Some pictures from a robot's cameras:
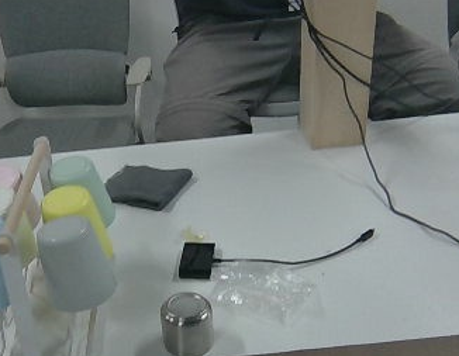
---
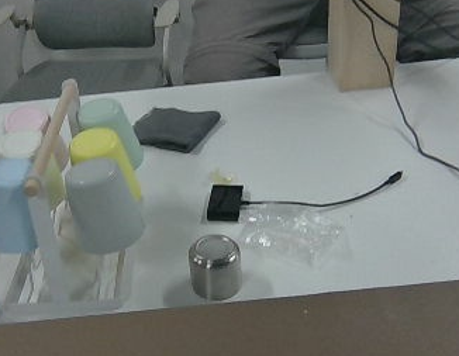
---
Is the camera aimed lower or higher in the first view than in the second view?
Higher

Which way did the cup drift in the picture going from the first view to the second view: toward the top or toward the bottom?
Toward the top

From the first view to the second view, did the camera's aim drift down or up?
Down

